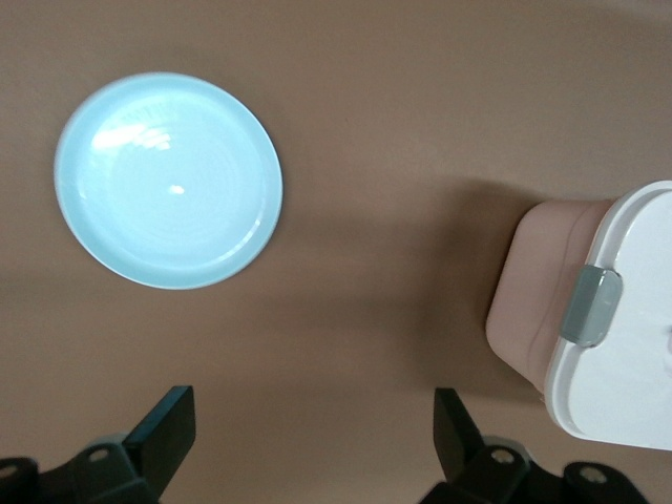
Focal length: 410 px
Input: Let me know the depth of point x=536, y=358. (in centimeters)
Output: 38
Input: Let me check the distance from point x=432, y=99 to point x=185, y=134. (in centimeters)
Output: 25
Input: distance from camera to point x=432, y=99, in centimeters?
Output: 42
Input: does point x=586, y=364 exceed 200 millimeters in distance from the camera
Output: Yes
